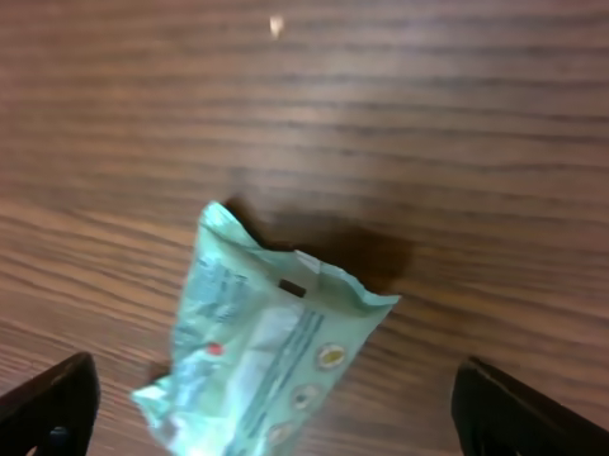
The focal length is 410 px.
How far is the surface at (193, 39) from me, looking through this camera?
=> approximately 16.2 centimetres
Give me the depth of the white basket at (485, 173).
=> no white basket in this image
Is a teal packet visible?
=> yes
